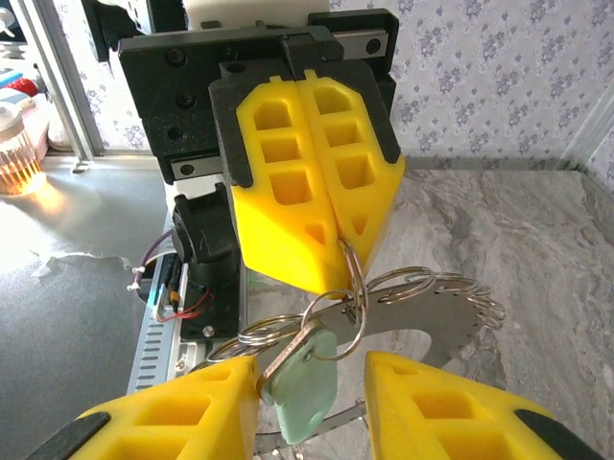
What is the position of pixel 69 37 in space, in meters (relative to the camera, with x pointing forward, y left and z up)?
(0.576, 0.371, 0.300)

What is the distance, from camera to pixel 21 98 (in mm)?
749

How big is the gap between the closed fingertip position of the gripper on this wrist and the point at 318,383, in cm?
1.6

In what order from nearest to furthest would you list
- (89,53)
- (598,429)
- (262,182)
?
(262,182) → (598,429) → (89,53)

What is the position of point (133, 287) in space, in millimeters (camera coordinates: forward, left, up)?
(498, 233, -76)

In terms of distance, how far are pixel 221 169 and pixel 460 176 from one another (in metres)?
0.680

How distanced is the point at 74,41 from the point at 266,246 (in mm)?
665

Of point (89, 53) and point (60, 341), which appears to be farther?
point (89, 53)

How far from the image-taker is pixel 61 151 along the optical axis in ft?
2.291

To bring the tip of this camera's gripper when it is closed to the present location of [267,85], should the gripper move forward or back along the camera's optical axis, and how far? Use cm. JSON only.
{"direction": "forward", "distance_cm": 1.9}

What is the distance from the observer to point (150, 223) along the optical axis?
1.930ft

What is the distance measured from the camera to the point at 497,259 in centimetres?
59.3

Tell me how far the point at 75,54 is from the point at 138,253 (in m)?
0.344

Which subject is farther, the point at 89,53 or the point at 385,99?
the point at 89,53

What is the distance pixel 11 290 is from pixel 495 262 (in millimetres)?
690

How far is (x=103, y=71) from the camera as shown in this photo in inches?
24.23

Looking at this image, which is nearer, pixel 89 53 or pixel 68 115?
pixel 89 53

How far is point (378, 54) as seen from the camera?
0.149 m

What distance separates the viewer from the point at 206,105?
135 mm

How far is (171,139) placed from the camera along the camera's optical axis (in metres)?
0.142

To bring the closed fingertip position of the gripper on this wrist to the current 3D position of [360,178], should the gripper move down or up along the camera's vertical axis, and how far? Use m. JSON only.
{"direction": "up", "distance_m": 0.051}

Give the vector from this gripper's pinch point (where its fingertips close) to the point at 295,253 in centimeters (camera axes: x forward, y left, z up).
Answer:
(0.7, 0.5, 2.9)

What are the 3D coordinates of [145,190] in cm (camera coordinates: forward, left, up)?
(64.3, 28.0, 6.9)

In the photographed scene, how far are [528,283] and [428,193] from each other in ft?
0.756

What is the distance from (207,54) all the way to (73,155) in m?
0.703

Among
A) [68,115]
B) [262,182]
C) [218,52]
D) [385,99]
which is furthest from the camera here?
[68,115]

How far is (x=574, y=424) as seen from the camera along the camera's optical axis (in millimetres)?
422
